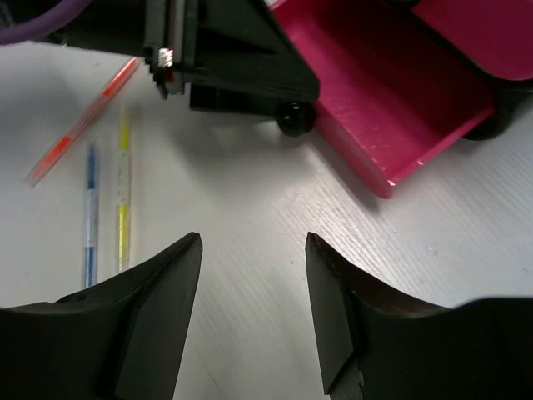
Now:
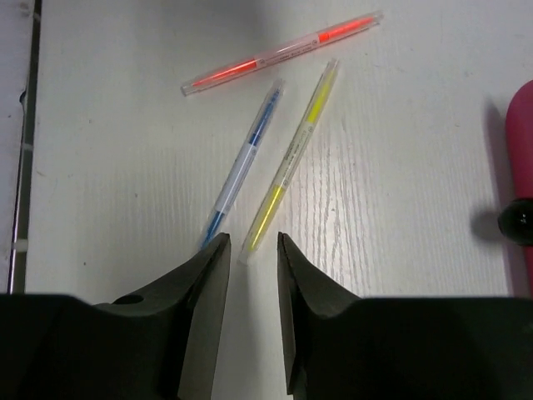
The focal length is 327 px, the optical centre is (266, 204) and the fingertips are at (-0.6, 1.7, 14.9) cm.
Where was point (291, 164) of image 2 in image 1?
[122, 184]
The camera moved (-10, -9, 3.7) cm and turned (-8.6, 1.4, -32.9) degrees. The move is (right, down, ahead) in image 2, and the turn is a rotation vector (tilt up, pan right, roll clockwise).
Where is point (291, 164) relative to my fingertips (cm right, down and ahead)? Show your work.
Same point in image 1: (122, 184)
Lens distortion: small
Corrected for the turn = (122, 184) rotated by (8.6, -1.4, 32.9) degrees = (157, 54)
Parallax in x = 157 − 291 = -134 px
Pixels from centre = 157 − 266 = -109 px
Depth = (focal length × move right − pixels from centre × move ahead) ÷ parallax = (327 × (-10) − (-109) × 3.7) ÷ (-134) = (-3270 − (-403.3)) ÷ (-134) = -2866.7 ÷ (-134) = 21.4 cm
Right of the camera = (x − centre x) × depth ÷ focal length = (291 − 266) × 21.4 ÷ 327 = 1.6 cm
Down from the camera = (y − centre y) × depth ÷ focal length = (164 − 204) × 21.4 ÷ 327 = -2.6 cm
From the fingertips = (right, down, depth) − fingertips = (1.6, -2.6, 21.4) − (-0.6, 1.7, 14.9) = (2.2, -4.3, 6.5) cm
Would closing now pinch that exact spot? no
